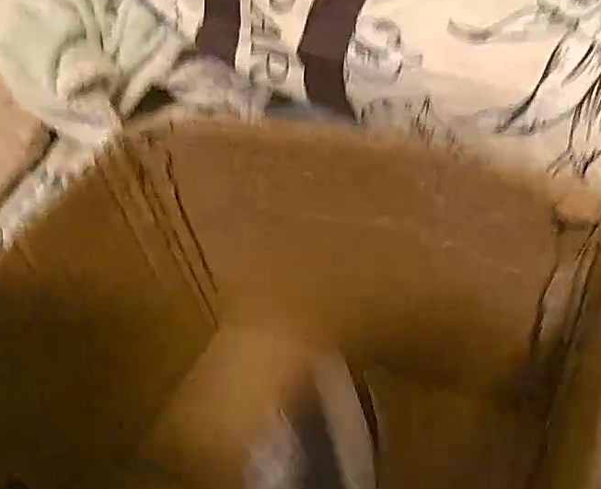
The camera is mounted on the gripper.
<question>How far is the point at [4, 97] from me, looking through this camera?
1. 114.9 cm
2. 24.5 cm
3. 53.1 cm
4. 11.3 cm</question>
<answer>3. 53.1 cm</answer>
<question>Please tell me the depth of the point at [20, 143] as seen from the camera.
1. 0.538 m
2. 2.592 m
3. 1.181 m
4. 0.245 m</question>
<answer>1. 0.538 m</answer>
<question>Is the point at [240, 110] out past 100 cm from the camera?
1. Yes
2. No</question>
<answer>2. No</answer>
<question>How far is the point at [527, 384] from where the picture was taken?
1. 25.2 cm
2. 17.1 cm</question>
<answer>1. 25.2 cm</answer>
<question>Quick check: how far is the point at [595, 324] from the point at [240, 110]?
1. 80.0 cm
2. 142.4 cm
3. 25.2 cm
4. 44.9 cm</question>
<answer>4. 44.9 cm</answer>
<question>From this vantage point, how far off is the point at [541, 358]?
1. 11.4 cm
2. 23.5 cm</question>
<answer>2. 23.5 cm</answer>
